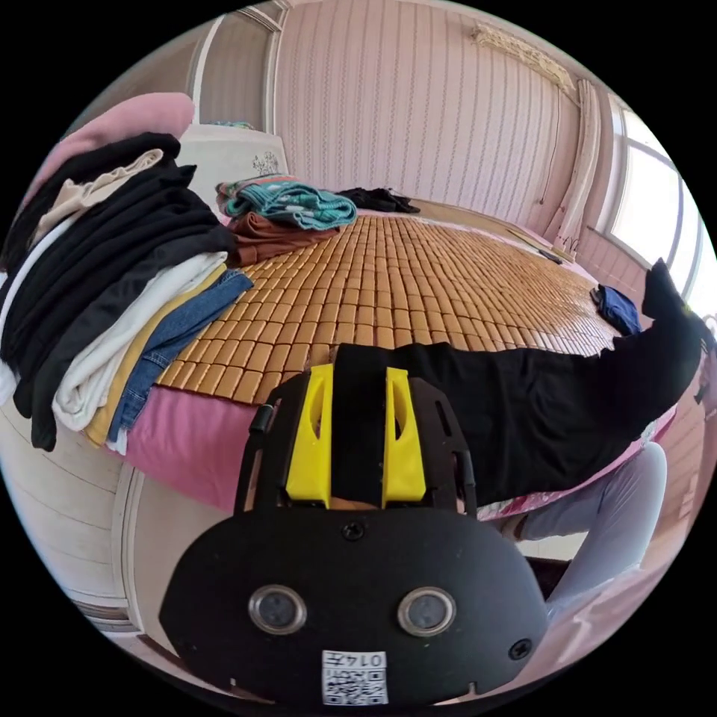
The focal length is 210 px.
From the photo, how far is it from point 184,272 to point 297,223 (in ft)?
1.254

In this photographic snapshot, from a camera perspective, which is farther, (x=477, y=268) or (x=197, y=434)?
(x=477, y=268)

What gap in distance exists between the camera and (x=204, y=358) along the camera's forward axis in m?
0.296

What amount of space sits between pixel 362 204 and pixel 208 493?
1544 mm

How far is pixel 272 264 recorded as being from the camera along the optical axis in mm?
538

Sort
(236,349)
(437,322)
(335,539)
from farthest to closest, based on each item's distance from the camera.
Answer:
(437,322)
(236,349)
(335,539)

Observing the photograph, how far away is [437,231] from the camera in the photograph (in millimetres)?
888

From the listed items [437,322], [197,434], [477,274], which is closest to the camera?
[197,434]

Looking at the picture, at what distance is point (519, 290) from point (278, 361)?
73.3cm

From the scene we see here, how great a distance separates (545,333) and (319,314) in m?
0.531

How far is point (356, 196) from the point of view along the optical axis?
1119 mm

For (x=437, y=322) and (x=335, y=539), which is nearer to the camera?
(x=335, y=539)

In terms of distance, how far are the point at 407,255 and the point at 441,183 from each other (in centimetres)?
227.9

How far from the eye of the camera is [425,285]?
1.552ft

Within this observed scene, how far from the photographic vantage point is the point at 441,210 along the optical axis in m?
1.519

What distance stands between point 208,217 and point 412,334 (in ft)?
1.290

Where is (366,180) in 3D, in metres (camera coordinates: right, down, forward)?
(0.047, -2.137, 1.857)

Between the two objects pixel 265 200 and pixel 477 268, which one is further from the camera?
pixel 477 268

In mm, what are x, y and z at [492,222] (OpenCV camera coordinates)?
(1317, -1458, 1585)

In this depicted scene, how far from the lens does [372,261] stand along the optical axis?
554 millimetres

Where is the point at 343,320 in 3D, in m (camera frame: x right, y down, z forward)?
(-0.033, -0.082, 0.363)

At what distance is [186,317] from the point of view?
0.901 feet

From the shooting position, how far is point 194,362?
29.3 centimetres
